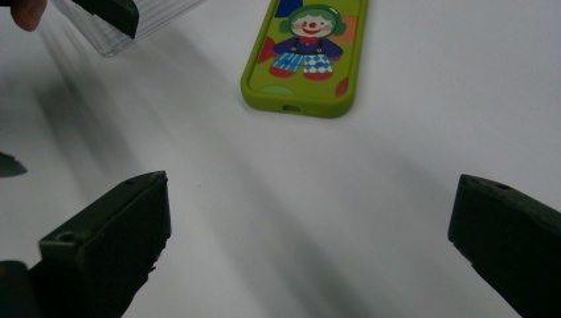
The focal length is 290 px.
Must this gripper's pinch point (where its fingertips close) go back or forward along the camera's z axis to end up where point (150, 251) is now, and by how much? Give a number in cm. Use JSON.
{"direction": "back", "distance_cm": 3.7}

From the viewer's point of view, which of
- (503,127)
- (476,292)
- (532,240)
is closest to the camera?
(532,240)

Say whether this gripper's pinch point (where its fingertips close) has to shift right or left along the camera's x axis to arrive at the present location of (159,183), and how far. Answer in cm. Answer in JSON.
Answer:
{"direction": "left", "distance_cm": 4.3}

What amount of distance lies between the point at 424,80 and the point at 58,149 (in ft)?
0.849

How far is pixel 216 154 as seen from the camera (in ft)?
0.605

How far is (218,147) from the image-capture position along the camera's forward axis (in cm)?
18.6

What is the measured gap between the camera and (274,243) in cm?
15.5

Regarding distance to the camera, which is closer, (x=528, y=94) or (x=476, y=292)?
(x=476, y=292)

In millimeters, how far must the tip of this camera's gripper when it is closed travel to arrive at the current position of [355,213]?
57

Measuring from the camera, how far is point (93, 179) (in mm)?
190

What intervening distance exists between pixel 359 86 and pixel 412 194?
0.079 meters

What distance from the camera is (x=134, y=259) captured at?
0.225ft

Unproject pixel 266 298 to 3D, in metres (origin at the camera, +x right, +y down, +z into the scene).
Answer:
(-0.007, 0.069, 0.143)

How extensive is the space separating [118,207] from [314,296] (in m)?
0.108

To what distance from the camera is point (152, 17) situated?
0.841ft

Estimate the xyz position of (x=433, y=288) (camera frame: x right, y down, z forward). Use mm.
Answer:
(73, 61, 135)

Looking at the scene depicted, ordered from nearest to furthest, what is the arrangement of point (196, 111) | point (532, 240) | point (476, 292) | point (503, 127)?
point (532, 240) → point (476, 292) → point (503, 127) → point (196, 111)

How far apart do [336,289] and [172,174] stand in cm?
11.8

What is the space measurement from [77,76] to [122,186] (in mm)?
219

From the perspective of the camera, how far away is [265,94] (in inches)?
7.28

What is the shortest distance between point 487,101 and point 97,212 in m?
0.207

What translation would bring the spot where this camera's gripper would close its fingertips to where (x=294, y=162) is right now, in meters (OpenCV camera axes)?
(0.000, -0.007, 0.062)

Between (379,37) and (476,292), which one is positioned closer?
(476,292)

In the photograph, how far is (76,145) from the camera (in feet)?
0.672

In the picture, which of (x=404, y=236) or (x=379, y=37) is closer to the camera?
(x=404, y=236)

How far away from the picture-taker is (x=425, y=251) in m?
0.142

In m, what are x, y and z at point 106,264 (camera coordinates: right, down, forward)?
(-0.036, 0.022, 0.060)
